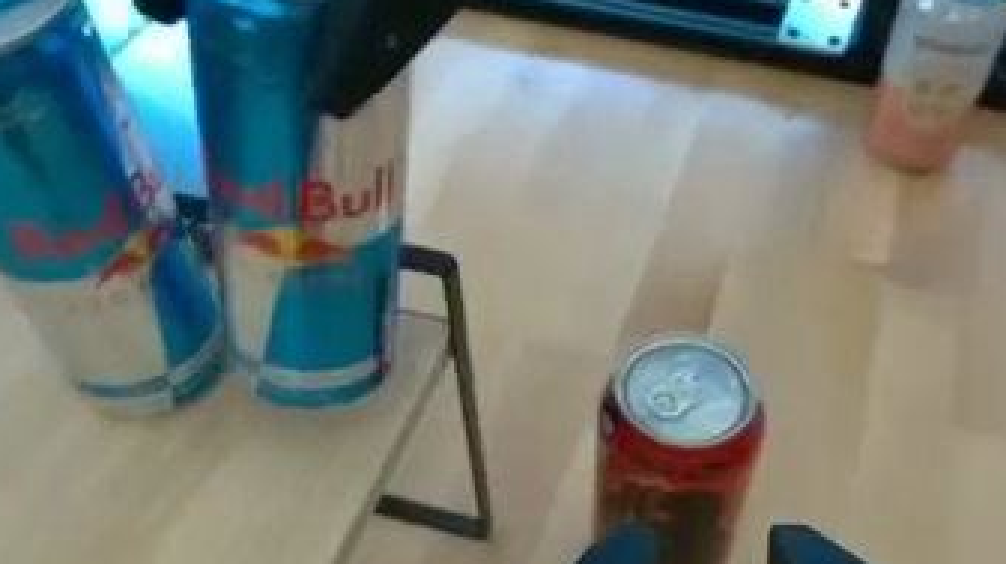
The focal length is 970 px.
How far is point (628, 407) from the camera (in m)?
0.362
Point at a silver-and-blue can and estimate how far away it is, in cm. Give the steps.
Pixel: (302, 171)
Edge pixels: (205, 158), (404, 136)
Size in the image = √((404 - 205)² + (158 - 136)²) = 200 px
Actual size ≈ 4.8 cm
Distance = focal length × actual size / size in the image = 970 × 4.8 / 200 = 23.3 cm
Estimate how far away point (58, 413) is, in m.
0.319
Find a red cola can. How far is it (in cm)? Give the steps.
Pixel: (682, 416)
Edge pixels: (598, 440), (746, 487)
Size in the image = √((746 - 598)² + (487 - 440)²) = 155 px
Actual size ≈ 6.0 cm
Distance = focal length × actual size / size in the image = 970 × 6.0 / 155 = 37.5 cm
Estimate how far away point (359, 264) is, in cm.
26.5
